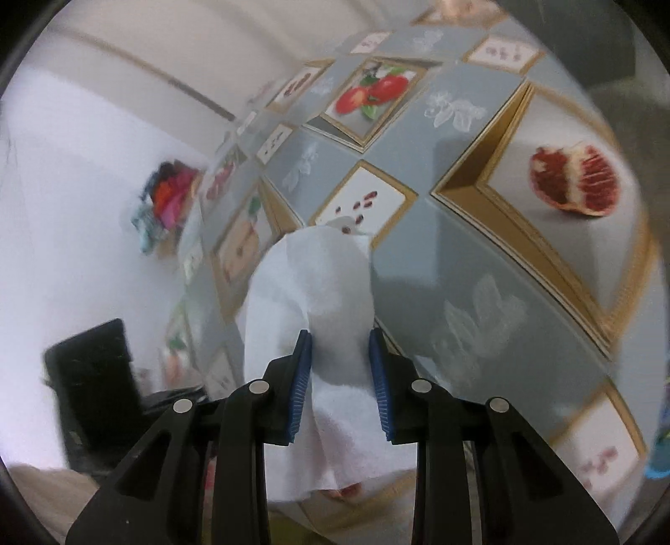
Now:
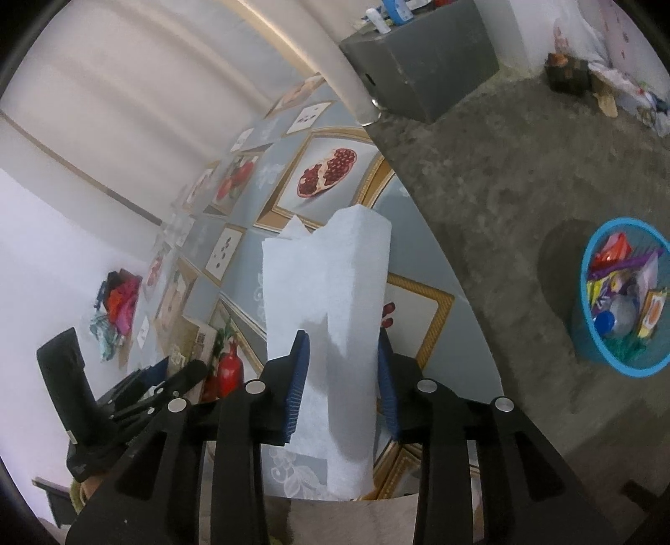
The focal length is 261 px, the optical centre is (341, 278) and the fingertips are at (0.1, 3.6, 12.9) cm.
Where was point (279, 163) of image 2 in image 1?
[472, 101]
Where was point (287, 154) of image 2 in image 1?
[489, 94]
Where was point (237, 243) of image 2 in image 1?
[394, 211]
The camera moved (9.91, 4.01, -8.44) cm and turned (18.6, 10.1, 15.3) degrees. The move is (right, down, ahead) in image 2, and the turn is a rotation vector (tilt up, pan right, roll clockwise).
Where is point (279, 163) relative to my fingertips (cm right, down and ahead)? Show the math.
In image 1: (472, 101)
Lens distortion: too large to triangulate
Depth by eye: about 25.2 cm
Right of the camera: about -6.6 cm
Down from the camera: about -12.3 cm
From the fingertips = (right, down, depth) - fingertips = (-6.6, -12.3, 25.2) - (0.1, 3.6, 12.9) = (-6.7, -15.9, 12.3) cm
Is that point where the fingertips would close? no
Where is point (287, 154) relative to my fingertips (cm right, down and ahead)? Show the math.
In image 1: (489, 94)
Lens distortion: too large to triangulate
Depth by eye: about 25.2 cm
Right of the camera: about -5.8 cm
Down from the camera: about -13.4 cm
From the fingertips = (right, down, depth) - fingertips = (-5.8, -13.4, 25.2) - (0.1, 3.6, 12.9) = (-5.9, -17.0, 12.3) cm
Is that point where the fingertips would close? no
